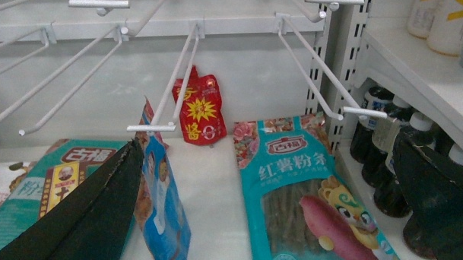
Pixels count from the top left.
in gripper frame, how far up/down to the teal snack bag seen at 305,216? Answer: down: 32.4 centimetres
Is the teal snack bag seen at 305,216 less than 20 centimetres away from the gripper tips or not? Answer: nope
